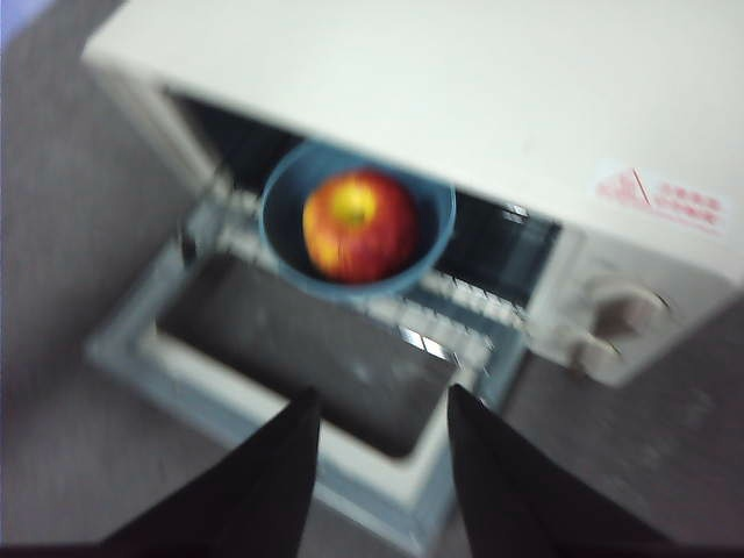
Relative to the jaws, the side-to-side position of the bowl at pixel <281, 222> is 0.063 m left.
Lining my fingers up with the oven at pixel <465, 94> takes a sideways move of 0.040 m right.
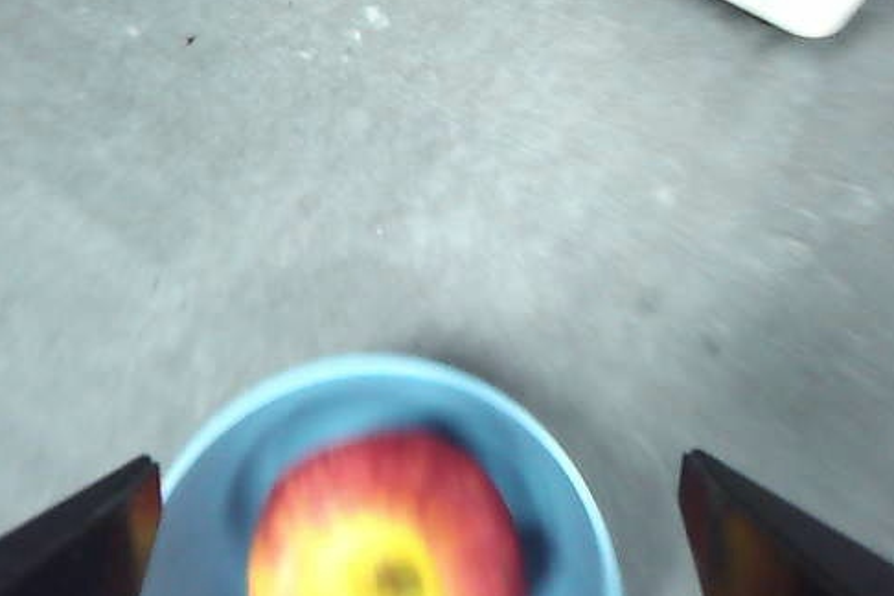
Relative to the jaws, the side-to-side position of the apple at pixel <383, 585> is 0.010 m left.
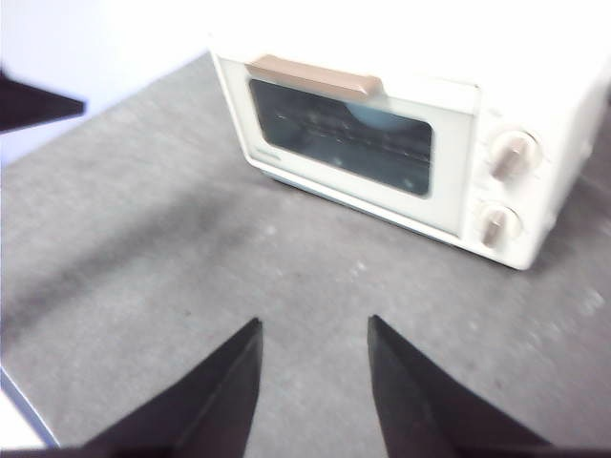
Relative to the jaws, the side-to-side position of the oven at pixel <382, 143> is 0.066 m right.
